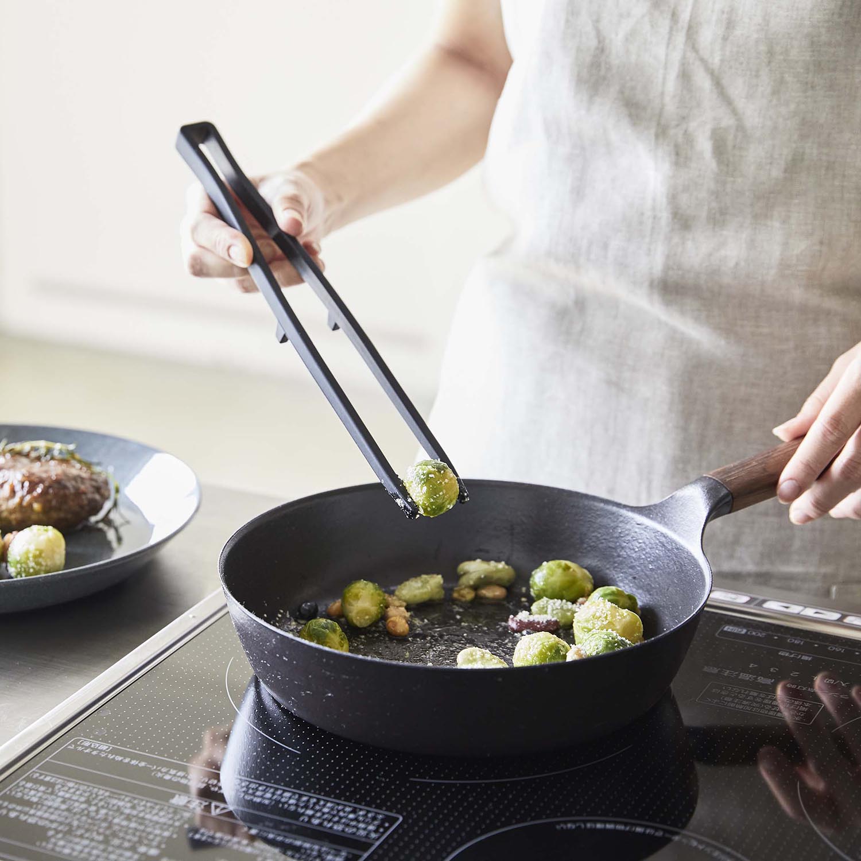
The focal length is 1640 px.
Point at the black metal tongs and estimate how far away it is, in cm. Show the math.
Pixel: (287, 315)
Opposite edges: (187, 125), (462, 501)
Size in pixels = sqrt((462 - 187)^2 + (501 - 125)^2) = 466 px
Real size: about 24.1 cm
Depth = focal length * real size / size in pixels = 1640 * 24.1 / 466 = 84.8 cm
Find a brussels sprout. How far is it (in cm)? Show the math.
Pixel: (561, 580)
Opposite edges: (530, 580), (594, 584)
Size in pixels = sqrt((594 - 530)^2 + (584 - 580)^2) = 64 px
Real size: about 3.4 cm
Depth = focal length * real size / size in pixels = 1640 * 3.4 / 64 = 87.1 cm
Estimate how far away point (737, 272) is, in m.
0.983
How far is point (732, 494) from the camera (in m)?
0.843
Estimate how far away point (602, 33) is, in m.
0.997
